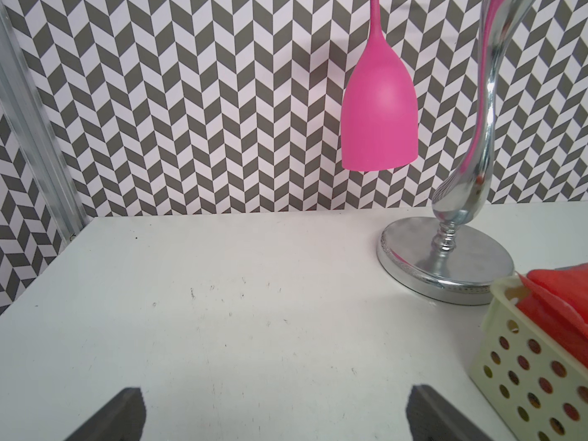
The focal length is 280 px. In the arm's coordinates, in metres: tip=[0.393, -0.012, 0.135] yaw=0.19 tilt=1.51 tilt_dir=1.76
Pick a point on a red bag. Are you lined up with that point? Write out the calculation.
Red bag: pixel (581, 304)
Where the gripper would land if it went straight down: below the picture
Gap right in the picture ≈ 0.183 m
Gap up in the picture ≈ 0.064 m
Picture right, in the arm's axes = (cos(yaw), sin(yaw)) = (cos(0.19), sin(0.19)) = (0.982, 0.189)
Picture up, in the arm's axes = (-sin(yaw), cos(yaw)) = (-0.189, 0.982)
Move = gap right × picture right + gap up × picture up = 0.183 × (0.982, 0.189) + 0.064 × (-0.189, 0.982) = (0.168, 0.097) m
New position = tip + move = (0.393, -0.012) + (0.168, 0.097) = (0.561, 0.085) m
Length of the move = √(0.168² + 0.097²) = 0.194 m
Lined up (within 0.02 m)? 0.194 ≥ 0.02, so no
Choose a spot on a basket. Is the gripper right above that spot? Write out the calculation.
Basket: pixel (569, 420)
Where the gripper would land if it went straight down: below the picture
Gap right in the picture ≈ 0.177 m
Gap up in the picture ≈ 0.031 m
Picture right, in the arm's axes = (cos(yaw), sin(yaw)) = (cos(0.19), sin(0.19)) = (0.982, 0.189)
Picture up, in the arm's axes = (-sin(yaw), cos(yaw)) = (-0.189, 0.982)
Move = gap right × picture right + gap up × picture up = 0.177 × (0.982, 0.189) + 0.031 × (-0.189, 0.982) = (0.168, 0.064) m
New position = tip + move = (0.393, -0.012) + (0.168, 0.064) = (0.561, 0.052) m
Length of the move = √(0.168² + 0.064²) = 0.180 m
Lined up (within 0.02 m)? 0.180 ≥ 0.02, so no
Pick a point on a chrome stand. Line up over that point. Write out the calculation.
Chrome stand: pixel (439, 255)
Where the gripper would land if it went straight down: below the picture
Gap right in the picture ≈ 0.207 m
Gap up in the picture ≈ 0.217 m
Picture right, in the arm's axes = (cos(yaw), sin(yaw)) = (cos(0.19), sin(0.19)) = (0.982, 0.189)
Picture up, in the arm's axes = (-sin(yaw), cos(yaw)) = (-0.189, 0.982)
Move = gap right × picture right + gap up × picture up = 0.207 × (0.982, 0.189) + 0.217 × (-0.189, 0.982) = (0.162, 0.252) m
New position = tip + move = (0.393, -0.012) + (0.162, 0.252) = (0.555, 0.240) m
Length of the move = √(0.162² + 0.252²) = 0.300 m
Lined up before moving (within 0.02 m)? 0.300 ≥ 0.02, so no
